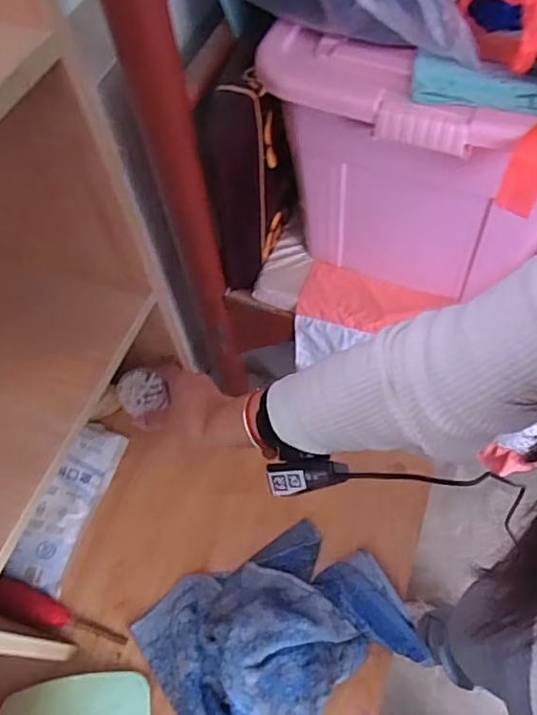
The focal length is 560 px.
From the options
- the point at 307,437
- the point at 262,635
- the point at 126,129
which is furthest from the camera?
the point at 126,129

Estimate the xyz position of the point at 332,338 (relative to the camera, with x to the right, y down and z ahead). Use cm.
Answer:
(12.3, -3.7, 107.6)

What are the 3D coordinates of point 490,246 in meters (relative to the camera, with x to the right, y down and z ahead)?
(0.355, -0.177, 0.882)

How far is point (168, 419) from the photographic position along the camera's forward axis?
0.614 metres

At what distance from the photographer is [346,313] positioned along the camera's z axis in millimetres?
1028

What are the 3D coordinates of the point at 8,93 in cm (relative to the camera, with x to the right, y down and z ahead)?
(-13.7, -14.0, 29.8)

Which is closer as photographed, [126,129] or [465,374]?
[465,374]

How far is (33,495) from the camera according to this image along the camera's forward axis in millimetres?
435

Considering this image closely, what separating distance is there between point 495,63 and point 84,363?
60.5 cm

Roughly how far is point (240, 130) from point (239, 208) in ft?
0.517

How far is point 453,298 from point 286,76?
503mm

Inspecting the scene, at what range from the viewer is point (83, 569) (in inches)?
25.02

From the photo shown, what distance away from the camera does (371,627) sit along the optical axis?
22.69 inches

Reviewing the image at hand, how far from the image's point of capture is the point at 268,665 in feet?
1.774

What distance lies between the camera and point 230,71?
88.1 centimetres

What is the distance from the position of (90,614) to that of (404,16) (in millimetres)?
778

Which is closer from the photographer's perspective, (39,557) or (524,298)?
(524,298)

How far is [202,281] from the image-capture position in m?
1.107

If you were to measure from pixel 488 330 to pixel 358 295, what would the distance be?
76.0cm

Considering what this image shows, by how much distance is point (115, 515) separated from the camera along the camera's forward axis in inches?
26.16

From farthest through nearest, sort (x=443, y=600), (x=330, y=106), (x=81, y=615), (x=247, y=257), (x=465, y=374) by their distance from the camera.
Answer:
(x=443, y=600)
(x=247, y=257)
(x=330, y=106)
(x=81, y=615)
(x=465, y=374)

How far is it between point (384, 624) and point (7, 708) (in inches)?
15.06

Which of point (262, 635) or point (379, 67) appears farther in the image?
point (379, 67)
